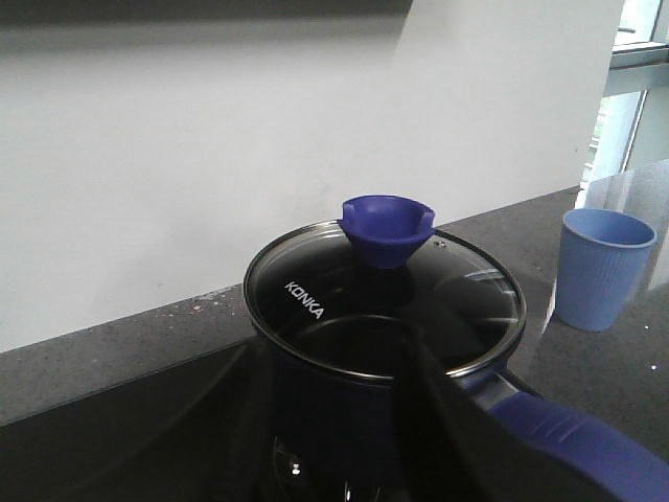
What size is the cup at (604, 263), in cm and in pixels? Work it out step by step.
Real size ~ 12.0 cm
Edges: (594, 330), (612, 211)
Size in pixels = sqrt((612 - 594)**2 + (330 - 211)**2) = 120 px
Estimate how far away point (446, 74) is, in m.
0.611
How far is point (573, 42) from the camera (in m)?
0.698
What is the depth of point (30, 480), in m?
0.357
